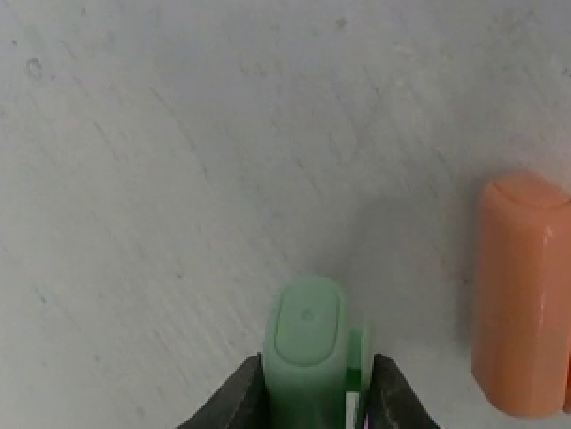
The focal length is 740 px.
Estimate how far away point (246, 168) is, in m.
0.15
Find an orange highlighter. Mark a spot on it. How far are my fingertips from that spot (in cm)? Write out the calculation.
Where the fingertips would meet: pixel (320, 375), depth ≈ 14.9 cm
Orange highlighter: pixel (541, 239), depth ≈ 12.0 cm
Forward = object depth − fingertip depth = 12.0 − 14.9 = -2.9 cm
Right of the fingertips ≈ 3.7 cm
Down from the fingertips ≈ -2.5 cm
Distance = √(forward² + right² + down²) = √((-2.9)² + 3.7² + (-2.5)²) = 5.3 cm
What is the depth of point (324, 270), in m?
0.16
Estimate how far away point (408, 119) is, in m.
0.14
